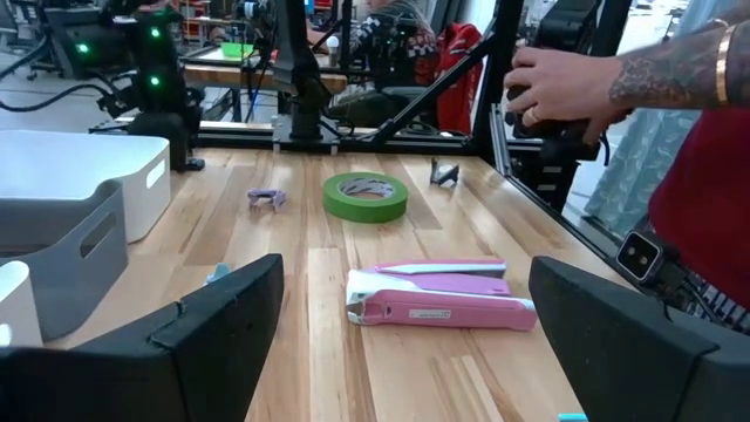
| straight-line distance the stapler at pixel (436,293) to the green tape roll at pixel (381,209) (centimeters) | 19.5 |
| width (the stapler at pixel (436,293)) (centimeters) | 6.4 |
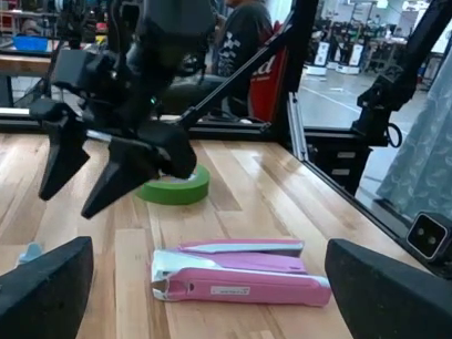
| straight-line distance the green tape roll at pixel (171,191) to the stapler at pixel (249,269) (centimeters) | 19.4 |
